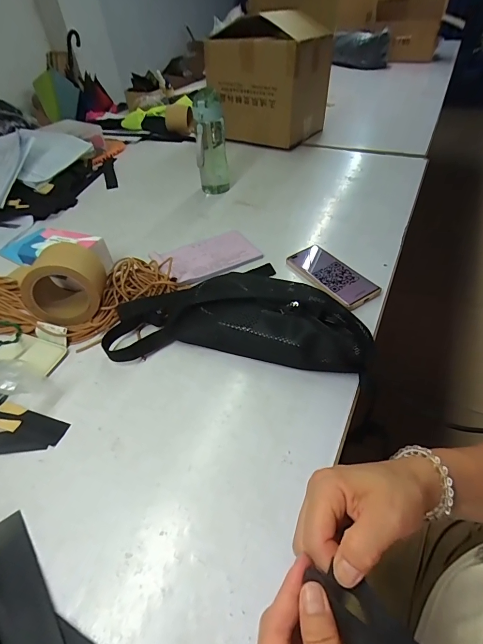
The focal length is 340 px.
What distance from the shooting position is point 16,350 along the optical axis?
496 mm

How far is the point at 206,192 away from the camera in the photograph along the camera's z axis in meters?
0.87

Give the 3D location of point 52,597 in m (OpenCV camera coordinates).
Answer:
(-0.169, 0.246, 0.301)

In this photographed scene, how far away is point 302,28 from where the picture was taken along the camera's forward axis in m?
1.07

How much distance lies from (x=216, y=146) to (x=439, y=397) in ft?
5.13

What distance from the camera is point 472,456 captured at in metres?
0.29

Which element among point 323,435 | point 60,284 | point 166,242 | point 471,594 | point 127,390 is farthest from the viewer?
point 166,242

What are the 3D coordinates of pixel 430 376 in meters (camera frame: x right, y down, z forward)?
(0.956, 0.275, 1.695)

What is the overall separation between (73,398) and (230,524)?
0.26 metres

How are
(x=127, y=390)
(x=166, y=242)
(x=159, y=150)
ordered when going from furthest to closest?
(x=159, y=150), (x=166, y=242), (x=127, y=390)

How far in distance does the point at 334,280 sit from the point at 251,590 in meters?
0.44

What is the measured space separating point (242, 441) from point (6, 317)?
1.441ft

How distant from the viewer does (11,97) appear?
1986mm

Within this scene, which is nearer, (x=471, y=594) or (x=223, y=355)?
(x=471, y=594)

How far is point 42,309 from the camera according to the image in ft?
1.65

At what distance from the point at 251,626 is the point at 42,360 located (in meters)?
0.41

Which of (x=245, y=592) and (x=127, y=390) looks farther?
(x=127, y=390)

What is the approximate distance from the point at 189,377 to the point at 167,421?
69mm

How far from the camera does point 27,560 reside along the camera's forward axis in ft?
1.05

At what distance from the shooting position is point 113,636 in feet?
0.92

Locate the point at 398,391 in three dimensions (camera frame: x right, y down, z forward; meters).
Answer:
(0.779, 0.344, 1.667)

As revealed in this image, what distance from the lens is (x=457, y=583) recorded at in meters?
0.32

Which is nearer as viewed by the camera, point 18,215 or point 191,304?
point 191,304
